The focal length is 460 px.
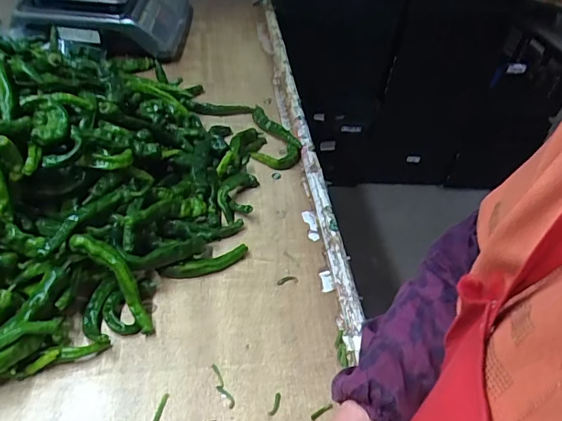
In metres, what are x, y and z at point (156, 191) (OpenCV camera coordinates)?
(-0.181, -0.027, 0.665)

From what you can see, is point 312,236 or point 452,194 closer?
point 312,236

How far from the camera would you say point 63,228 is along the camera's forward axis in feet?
1.760

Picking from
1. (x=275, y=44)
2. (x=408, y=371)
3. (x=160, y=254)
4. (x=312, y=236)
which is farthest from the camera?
(x=275, y=44)

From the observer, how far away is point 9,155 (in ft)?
1.690

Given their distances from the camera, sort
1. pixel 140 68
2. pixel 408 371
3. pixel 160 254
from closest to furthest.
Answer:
pixel 408 371
pixel 160 254
pixel 140 68

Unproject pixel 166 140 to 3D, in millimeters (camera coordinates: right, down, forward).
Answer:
(-189, -115, 759)

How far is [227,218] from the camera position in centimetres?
69.9

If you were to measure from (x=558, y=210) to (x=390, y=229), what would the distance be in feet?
5.521

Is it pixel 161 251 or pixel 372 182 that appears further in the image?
pixel 372 182

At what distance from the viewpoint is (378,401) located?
33.8 centimetres

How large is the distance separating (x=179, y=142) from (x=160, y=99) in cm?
11.9

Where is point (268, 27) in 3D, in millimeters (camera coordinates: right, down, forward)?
(-37, -519, 1299)

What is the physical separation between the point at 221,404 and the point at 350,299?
206 mm

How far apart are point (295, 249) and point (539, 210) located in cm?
45.9

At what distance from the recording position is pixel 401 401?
331 mm

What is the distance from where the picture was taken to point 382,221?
192.4 cm

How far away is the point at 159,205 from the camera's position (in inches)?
24.64

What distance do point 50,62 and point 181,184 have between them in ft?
0.846

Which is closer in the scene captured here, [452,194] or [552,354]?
[552,354]

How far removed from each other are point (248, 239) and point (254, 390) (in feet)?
0.757

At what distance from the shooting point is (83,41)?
3.579 feet

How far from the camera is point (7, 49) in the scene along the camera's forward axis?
87.8 cm
